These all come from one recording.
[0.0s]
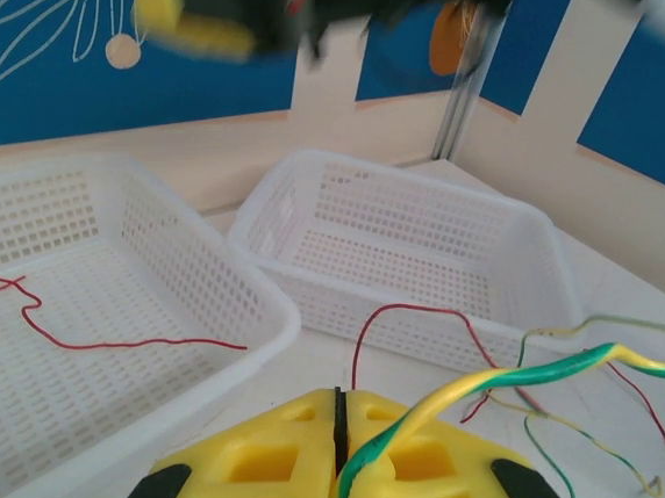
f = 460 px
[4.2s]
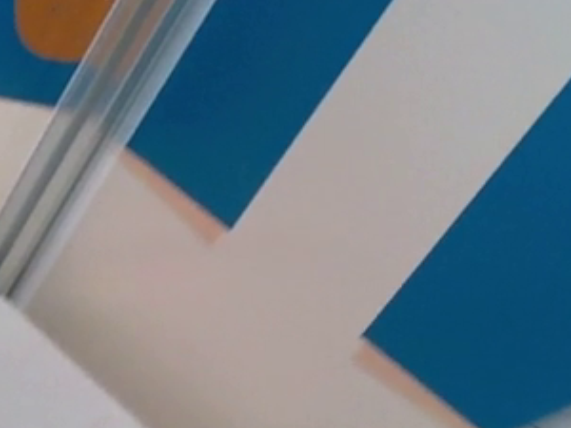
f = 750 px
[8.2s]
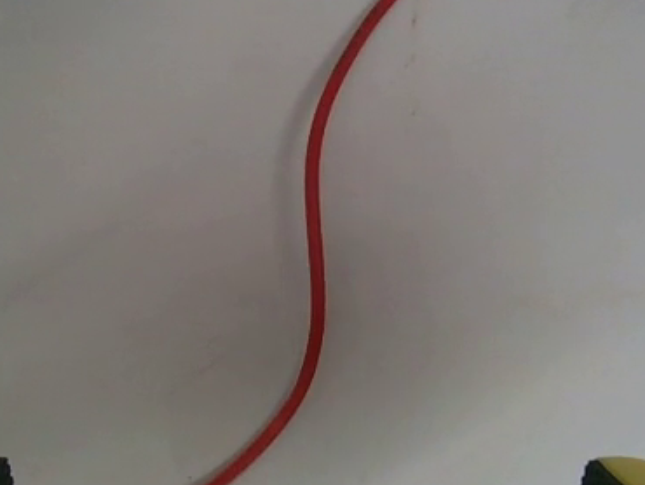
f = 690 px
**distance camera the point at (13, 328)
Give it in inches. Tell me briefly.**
Measured from the camera, the point at (13, 328) is 6.4in away.

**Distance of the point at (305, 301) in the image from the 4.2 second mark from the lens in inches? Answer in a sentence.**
Along the camera's viewing axis, the point at (305, 301) in the image from the 4.2 second mark is 19.2in out.

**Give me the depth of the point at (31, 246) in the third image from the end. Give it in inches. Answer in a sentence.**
The image puts the point at (31, 246) in the third image from the end at a depth of 19.5in.

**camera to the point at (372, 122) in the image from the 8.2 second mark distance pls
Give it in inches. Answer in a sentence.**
The camera's distance to the point at (372, 122) in the image from the 8.2 second mark comes out to 6.3in.

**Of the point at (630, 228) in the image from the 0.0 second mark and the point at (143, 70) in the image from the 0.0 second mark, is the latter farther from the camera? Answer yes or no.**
No.

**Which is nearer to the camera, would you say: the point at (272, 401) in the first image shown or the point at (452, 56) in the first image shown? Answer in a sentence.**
Of the point at (272, 401) in the first image shown and the point at (452, 56) in the first image shown, the lower depth value goes to the point at (272, 401) in the first image shown.

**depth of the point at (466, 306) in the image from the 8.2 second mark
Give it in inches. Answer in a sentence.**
The image puts the point at (466, 306) in the image from the 8.2 second mark at a depth of 6.2in.

